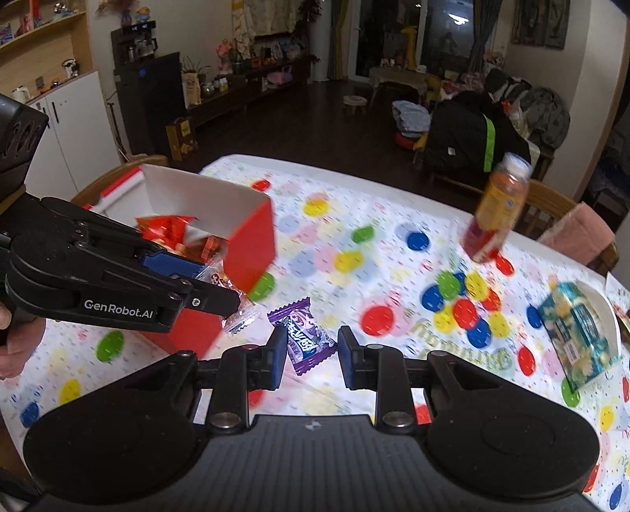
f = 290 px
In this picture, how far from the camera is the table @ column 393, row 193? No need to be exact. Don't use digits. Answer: fifty-seven centimetres
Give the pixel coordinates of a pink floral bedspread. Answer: not visible
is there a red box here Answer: yep
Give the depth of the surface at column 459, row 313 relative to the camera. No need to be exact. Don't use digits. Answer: thirty-eight centimetres
